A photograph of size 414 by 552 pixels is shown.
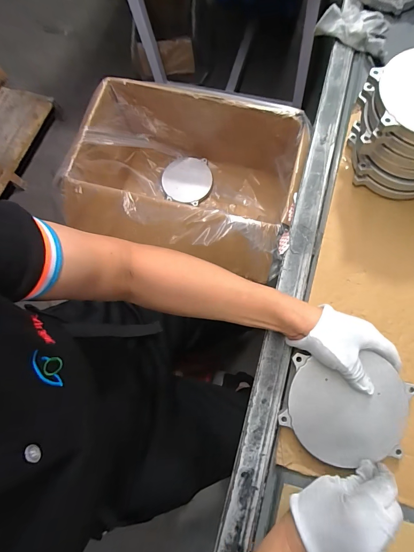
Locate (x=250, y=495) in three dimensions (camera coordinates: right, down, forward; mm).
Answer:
(52, 245, 324)

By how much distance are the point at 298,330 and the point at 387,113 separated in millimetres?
256

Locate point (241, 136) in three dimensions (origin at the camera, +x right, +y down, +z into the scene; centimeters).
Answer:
(9.0, -32.7, 70.2)

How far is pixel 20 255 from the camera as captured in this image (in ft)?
0.83

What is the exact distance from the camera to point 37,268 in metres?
0.26

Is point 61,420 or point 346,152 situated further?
point 346,152

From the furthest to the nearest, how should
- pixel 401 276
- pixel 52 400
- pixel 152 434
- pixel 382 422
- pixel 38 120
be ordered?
pixel 38 120
pixel 152 434
pixel 401 276
pixel 382 422
pixel 52 400

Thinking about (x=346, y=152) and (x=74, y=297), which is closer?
(x=74, y=297)

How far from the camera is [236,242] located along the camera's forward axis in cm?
57.8

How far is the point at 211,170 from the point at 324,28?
0.40 m

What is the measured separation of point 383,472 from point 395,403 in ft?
0.23

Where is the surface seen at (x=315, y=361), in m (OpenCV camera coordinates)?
(0.127, 0.097, 0.323)

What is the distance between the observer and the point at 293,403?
32.5cm

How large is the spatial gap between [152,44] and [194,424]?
4.547 feet

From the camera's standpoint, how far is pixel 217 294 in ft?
1.08

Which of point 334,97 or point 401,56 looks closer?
point 401,56

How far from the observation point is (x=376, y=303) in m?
0.36

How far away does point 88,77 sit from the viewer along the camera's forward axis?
1.68 m

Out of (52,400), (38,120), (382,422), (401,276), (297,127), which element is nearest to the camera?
(52,400)

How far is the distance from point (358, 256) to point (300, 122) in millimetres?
377

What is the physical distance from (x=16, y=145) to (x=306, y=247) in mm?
1500

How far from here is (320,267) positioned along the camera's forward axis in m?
0.39

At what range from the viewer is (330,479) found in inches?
11.38
